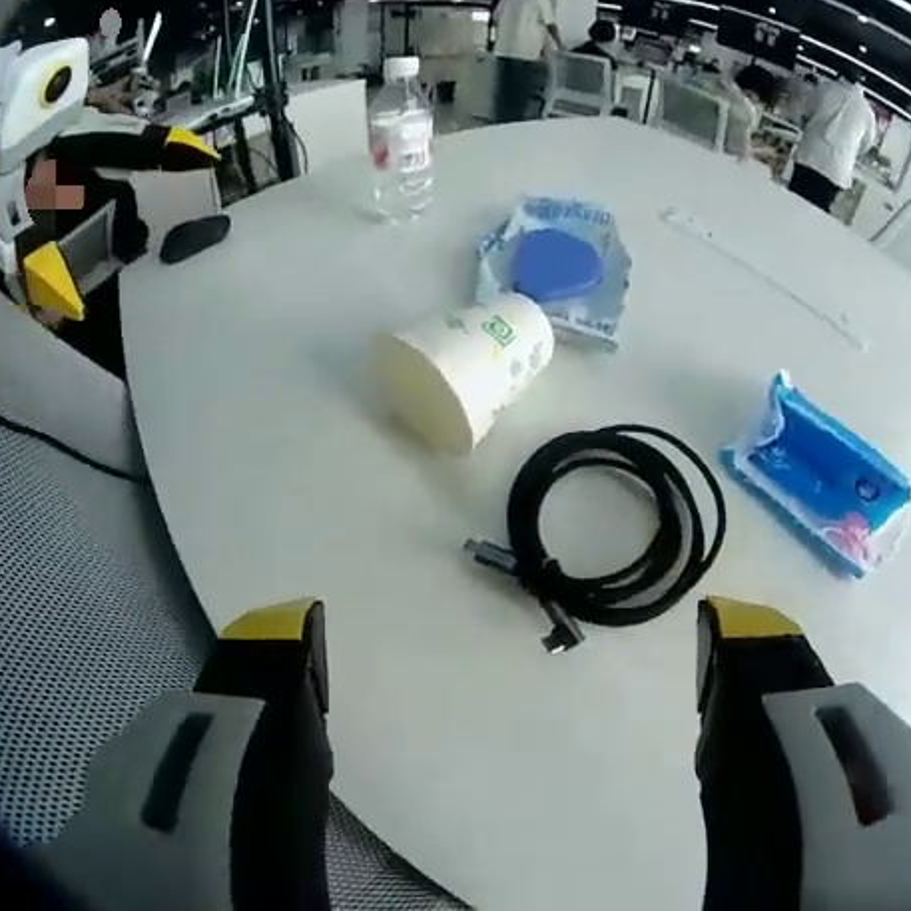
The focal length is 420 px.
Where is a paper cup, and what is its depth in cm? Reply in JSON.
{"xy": [463, 369], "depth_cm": 19.3}
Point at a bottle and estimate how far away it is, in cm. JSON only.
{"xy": [403, 136], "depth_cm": 30.8}
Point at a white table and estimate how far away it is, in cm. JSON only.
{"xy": [824, 260], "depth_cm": 47.6}
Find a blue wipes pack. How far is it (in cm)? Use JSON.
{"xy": [820, 477], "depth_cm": 21.8}
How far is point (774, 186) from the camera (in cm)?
69.7
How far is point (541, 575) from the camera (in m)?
0.178
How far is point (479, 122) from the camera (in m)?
3.371
